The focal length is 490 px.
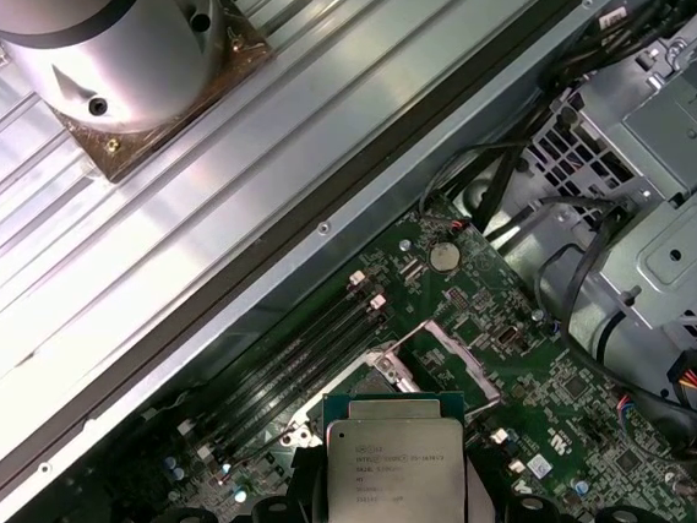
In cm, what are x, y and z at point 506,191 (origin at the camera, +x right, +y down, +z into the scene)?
(11.6, -5.1, 35.2)

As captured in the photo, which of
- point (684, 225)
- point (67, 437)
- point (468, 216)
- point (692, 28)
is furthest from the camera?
point (468, 216)

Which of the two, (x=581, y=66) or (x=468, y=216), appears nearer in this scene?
(x=581, y=66)

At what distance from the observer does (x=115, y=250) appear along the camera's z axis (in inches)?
13.96

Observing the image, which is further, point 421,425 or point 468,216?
point 468,216

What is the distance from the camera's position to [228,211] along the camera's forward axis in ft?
1.163

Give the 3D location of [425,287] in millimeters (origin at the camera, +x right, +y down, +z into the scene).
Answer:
(53, 18, 329)

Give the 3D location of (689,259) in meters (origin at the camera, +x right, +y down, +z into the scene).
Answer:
(0.175, -0.001, 0.241)

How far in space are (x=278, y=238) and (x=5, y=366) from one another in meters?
0.285

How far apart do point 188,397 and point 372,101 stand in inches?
9.66

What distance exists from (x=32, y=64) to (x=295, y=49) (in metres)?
0.170

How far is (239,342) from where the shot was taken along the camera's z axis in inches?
12.72

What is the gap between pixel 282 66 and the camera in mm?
368

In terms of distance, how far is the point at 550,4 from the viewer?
19.3cm

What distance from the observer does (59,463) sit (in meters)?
0.181

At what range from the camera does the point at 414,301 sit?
32.8 cm

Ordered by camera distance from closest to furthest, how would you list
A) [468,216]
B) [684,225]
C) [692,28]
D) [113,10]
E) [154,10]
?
[692,28]
[684,225]
[113,10]
[154,10]
[468,216]

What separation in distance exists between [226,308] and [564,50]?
220mm

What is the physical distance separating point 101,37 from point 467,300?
10.79 inches

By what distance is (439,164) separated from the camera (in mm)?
288

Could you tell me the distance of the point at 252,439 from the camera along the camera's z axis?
0.322 m

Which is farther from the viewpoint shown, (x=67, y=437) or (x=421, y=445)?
(x=67, y=437)

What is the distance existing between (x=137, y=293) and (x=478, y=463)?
11.30 inches
